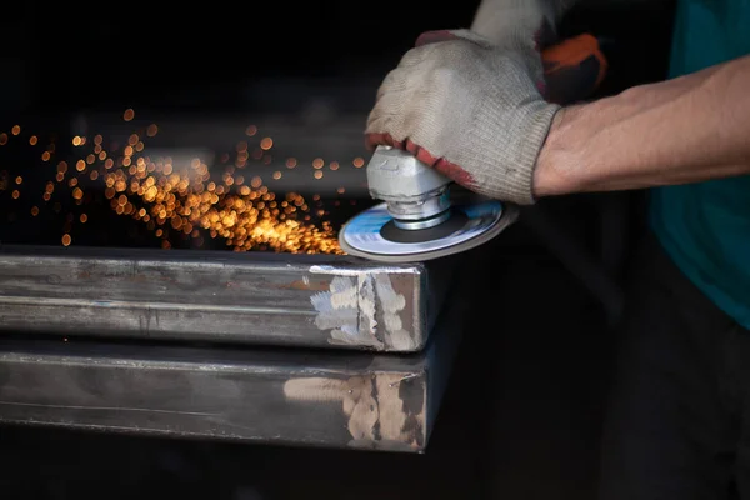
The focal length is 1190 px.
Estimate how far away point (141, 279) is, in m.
0.877
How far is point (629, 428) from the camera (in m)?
0.986
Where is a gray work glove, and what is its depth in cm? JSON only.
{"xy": [468, 110], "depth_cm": 84.1}
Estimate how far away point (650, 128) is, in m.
0.796
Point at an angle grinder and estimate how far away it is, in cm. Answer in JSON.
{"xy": [429, 191], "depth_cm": 87.1}
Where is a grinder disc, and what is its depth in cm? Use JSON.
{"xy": [420, 241], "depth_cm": 87.3}
